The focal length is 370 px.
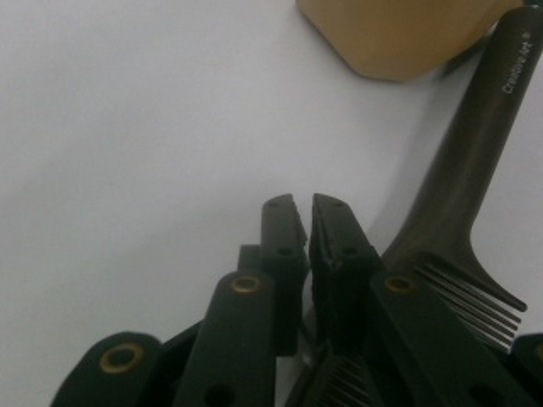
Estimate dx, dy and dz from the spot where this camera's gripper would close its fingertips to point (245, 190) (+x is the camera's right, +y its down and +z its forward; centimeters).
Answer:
(-1.7, -1.2, 1.1)

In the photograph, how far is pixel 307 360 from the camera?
8.6cm

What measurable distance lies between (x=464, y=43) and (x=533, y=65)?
29 millimetres

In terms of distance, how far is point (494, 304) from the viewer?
10.0cm

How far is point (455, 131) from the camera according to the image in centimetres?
13.0

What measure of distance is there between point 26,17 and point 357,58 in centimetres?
12.4

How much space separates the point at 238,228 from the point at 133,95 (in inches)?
2.41

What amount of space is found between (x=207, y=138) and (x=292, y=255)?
0.225 feet

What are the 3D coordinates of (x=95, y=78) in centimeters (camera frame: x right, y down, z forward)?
(-6.3, -4.5, 13.1)

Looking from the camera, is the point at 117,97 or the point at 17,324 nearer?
the point at 17,324

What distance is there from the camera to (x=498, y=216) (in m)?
0.133

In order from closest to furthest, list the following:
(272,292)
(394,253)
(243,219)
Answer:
(272,292)
(394,253)
(243,219)

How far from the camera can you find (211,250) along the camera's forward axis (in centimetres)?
11.7

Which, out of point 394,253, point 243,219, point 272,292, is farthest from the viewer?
point 243,219

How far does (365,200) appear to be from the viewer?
0.422ft

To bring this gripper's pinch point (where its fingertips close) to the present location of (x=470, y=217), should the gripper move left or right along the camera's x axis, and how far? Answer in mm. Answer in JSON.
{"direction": "right", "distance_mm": 56}

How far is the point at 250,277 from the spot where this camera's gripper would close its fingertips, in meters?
0.045

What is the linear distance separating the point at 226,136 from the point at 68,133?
5.3 cm

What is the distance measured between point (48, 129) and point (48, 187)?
0.021 m

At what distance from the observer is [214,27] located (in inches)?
5.66

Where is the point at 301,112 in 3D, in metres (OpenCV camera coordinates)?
(0.011, -0.034, 0.136)

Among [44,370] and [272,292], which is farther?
[44,370]

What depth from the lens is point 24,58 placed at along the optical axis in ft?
0.427

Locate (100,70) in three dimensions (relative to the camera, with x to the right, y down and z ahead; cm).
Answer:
(-6.2, -4.8, 13.2)

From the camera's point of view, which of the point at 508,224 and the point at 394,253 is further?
the point at 508,224

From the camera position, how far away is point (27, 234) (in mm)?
112

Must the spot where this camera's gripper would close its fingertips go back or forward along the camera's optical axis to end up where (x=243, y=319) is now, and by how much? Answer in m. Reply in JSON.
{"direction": "back", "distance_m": 0.054}
